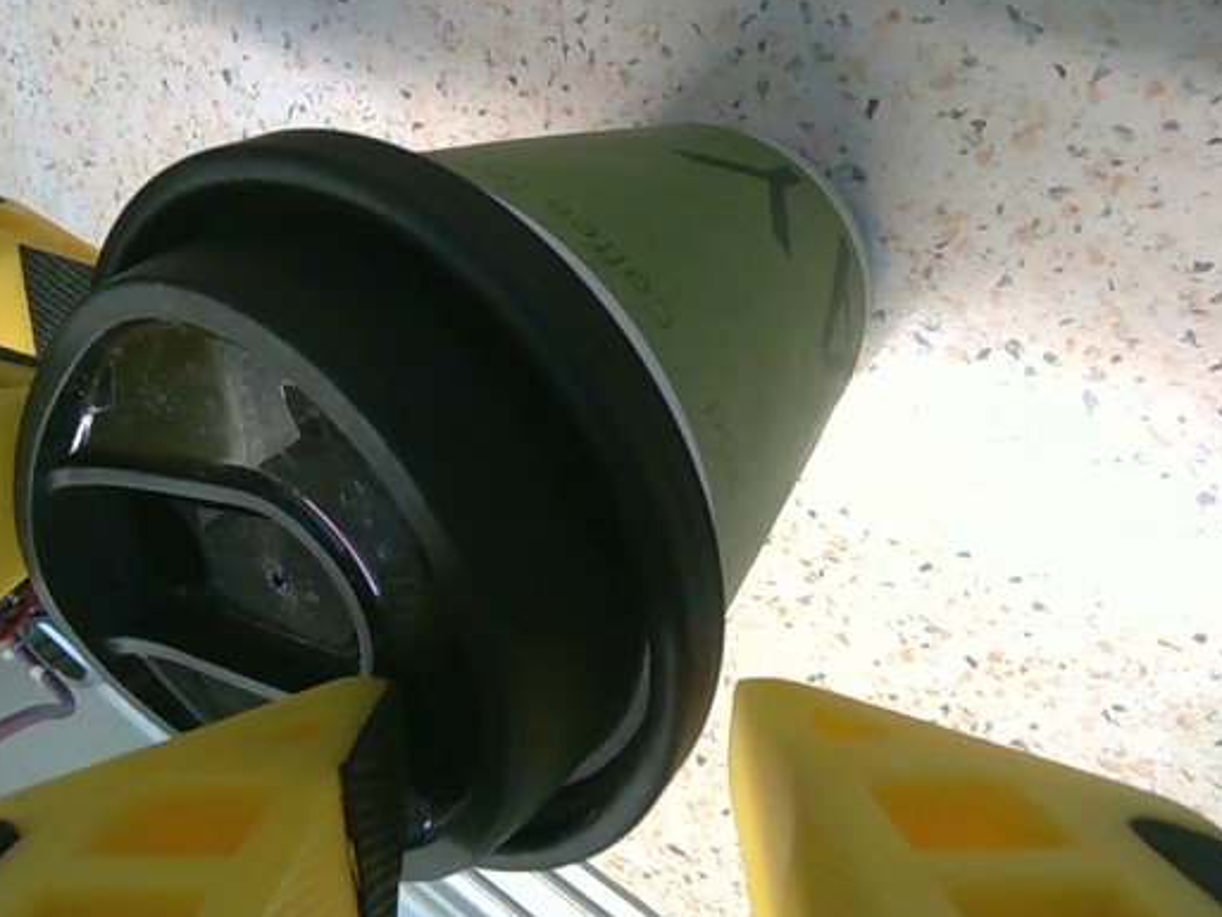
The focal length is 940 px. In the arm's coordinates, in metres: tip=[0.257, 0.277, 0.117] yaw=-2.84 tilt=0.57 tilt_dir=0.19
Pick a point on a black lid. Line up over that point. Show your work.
Black lid: at (382, 510)
Where the gripper would land: (565, 722)
Error right in the image ≈ -0.012 m
Error up in the image ≈ 0.026 m
Image right, in the arm's axes = (cos(yaw), sin(yaw)) = (cos(-2.84), sin(-2.84)) = (-0.955, -0.297)
Image up, in the arm's axes = (-sin(yaw), cos(yaw)) = (0.297, -0.955)
Move = error right × image right + error up × image up = -0.012 × (-0.955, -0.297) + 0.026 × (0.297, -0.955) = (0.019, -0.021) m
Goal = tip + move = (0.257, 0.277) + (0.019, -0.021) = (0.276, 0.256) m
Distance to move = √(0.019² + (-0.021)²) = 0.028 m
Lined up already (within 0.02 m)? 0.028 ≥ 0.02, so no
